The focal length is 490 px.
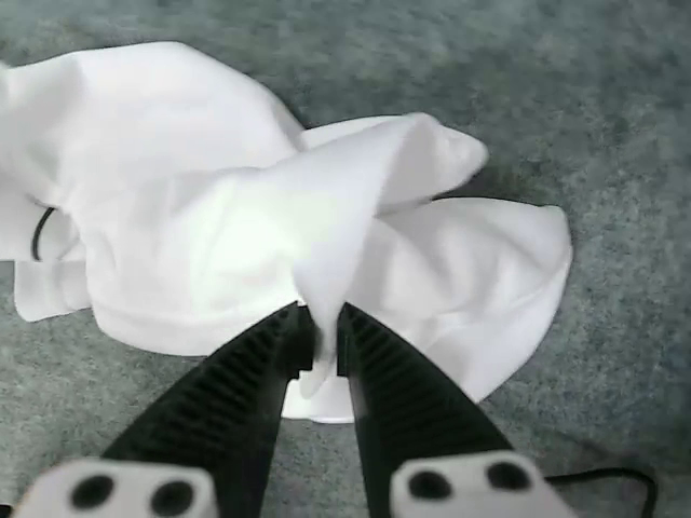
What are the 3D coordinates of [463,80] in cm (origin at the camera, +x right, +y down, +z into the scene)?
(4.6, -6.3, 17.9)

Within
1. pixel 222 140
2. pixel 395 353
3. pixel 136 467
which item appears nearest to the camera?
pixel 136 467

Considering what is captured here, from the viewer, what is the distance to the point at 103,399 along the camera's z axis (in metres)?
0.25

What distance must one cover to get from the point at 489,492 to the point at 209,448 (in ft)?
0.15

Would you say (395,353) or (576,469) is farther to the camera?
(576,469)

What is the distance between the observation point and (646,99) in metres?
0.17

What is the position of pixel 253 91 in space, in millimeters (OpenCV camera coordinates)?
(-31, -59, 181)

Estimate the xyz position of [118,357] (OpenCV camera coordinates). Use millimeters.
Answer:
(-107, 51, 239)

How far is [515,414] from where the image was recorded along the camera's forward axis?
22.1 cm

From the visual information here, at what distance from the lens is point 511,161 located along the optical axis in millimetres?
186

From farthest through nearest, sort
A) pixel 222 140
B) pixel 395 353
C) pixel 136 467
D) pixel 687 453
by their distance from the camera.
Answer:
pixel 687 453, pixel 222 140, pixel 395 353, pixel 136 467

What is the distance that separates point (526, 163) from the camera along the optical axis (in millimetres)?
186

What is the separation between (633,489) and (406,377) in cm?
19.3

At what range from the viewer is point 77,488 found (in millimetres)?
72

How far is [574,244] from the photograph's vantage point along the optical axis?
7.60 inches

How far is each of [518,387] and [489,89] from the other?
12.7 cm

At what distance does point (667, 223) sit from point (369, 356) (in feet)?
0.47

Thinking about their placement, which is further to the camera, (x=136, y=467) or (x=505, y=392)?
(x=505, y=392)

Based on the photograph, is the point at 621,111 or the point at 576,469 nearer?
the point at 621,111

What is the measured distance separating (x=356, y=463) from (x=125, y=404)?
11.9 centimetres

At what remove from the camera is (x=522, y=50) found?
17.4 centimetres

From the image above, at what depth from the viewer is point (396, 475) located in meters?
0.08

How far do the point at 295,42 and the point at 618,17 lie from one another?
0.369 ft
